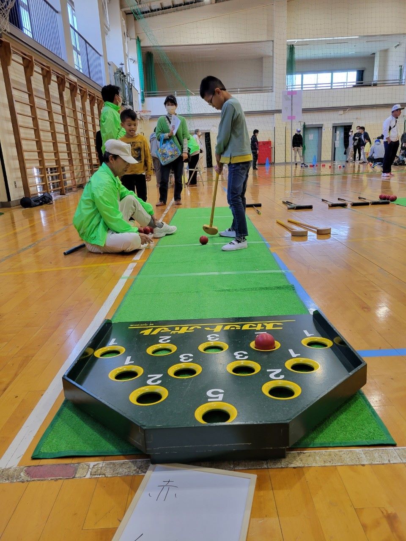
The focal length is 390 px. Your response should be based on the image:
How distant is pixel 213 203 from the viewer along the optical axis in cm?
411

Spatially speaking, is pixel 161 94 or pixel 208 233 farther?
pixel 161 94

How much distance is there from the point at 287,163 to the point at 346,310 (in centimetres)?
2021

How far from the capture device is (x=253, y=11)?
18641 mm

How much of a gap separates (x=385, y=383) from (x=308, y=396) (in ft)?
1.40

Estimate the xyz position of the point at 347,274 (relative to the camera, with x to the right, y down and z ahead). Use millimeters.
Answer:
(1094, 30, 2963)

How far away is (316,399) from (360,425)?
0.66 feet

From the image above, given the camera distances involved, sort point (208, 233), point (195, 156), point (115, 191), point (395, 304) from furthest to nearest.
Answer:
point (195, 156) > point (208, 233) > point (115, 191) > point (395, 304)

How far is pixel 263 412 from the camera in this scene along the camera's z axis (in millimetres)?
1283

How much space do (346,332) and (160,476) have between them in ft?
4.10

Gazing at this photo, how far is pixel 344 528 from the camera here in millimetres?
997

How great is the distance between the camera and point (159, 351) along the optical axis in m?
1.78

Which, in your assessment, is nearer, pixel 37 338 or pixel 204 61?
pixel 37 338

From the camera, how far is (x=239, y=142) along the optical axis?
3502 millimetres

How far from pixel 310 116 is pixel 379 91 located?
139 inches

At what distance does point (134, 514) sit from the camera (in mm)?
1052

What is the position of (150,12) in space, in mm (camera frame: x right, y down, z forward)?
(-2368, -11705, 17781)

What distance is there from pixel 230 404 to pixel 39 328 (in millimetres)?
1414

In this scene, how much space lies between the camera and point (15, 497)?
1.14m

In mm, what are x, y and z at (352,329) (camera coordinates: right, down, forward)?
(785, 312, 2059)

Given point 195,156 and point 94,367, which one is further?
point 195,156

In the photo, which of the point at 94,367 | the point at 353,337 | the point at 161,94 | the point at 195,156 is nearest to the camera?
the point at 94,367

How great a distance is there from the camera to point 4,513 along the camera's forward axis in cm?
109
